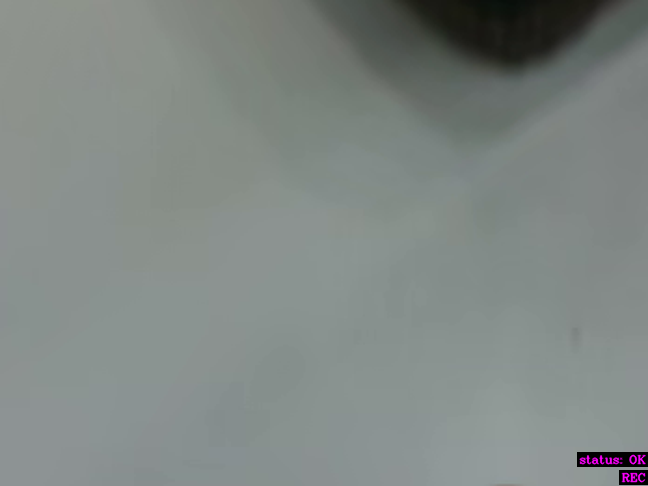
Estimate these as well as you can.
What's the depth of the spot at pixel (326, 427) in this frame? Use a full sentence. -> Along the camera's viewing axis, the spot at pixel (326, 427) is 50.7 centimeters out.
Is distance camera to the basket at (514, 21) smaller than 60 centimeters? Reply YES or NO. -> YES
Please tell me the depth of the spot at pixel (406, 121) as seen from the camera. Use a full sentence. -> The distance between the lens and the spot at pixel (406, 121) is 53.9 centimeters.
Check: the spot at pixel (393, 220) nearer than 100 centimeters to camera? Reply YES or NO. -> YES
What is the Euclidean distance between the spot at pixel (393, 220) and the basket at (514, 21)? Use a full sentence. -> The distance of the spot at pixel (393, 220) from the basket at (514, 21) is about 11.0 centimeters.
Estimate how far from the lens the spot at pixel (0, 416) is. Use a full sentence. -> The spot at pixel (0, 416) is at a depth of 52.6 centimeters.
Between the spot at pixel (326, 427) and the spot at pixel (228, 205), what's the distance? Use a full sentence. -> The distance separating the spot at pixel (326, 427) and the spot at pixel (228, 205) is roughly 11.5 centimeters.
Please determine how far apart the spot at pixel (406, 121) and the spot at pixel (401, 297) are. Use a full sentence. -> The straight-line distance between the spot at pixel (406, 121) and the spot at pixel (401, 297) is 8.4 centimeters.
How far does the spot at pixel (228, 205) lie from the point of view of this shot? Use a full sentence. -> From where the picture was taken, the spot at pixel (228, 205) is about 53.9 centimeters away.
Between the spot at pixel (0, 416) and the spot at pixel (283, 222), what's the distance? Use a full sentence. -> From the spot at pixel (0, 416) to the spot at pixel (283, 222) it is 15.8 centimeters.
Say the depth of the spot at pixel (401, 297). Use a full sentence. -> The depth of the spot at pixel (401, 297) is 51.8 centimeters.
